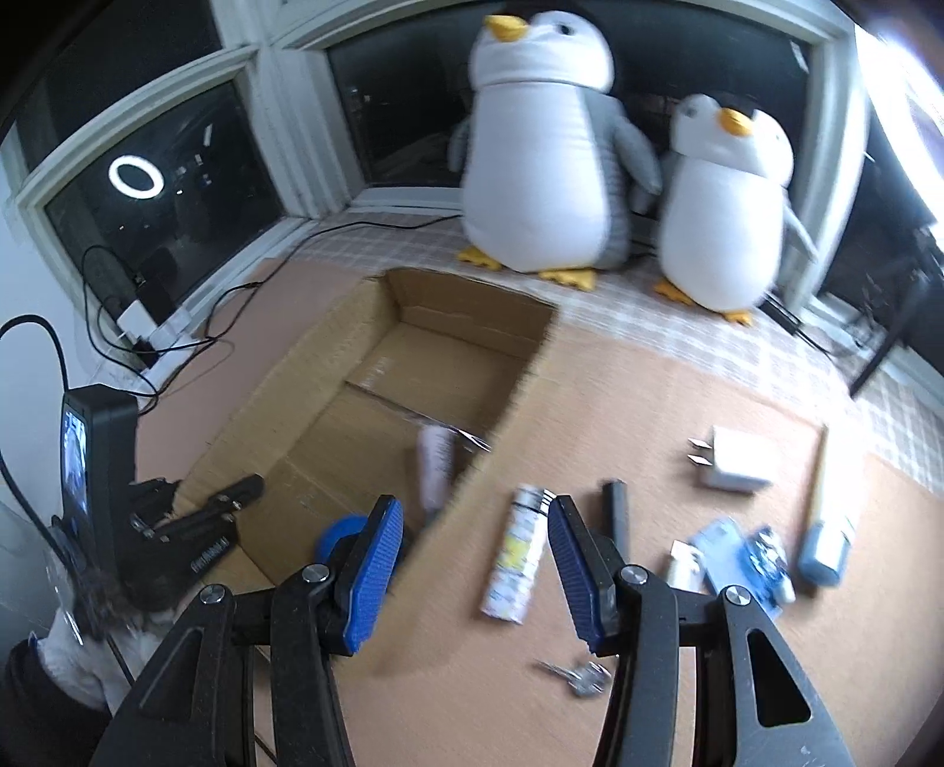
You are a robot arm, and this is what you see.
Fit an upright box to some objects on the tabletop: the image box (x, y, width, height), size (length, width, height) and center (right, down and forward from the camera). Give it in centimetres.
- white power adapter: [689, 426, 87, 67]; [6.6, 3.7, 2.4]; [17.2, 5.1, 19.4] cm

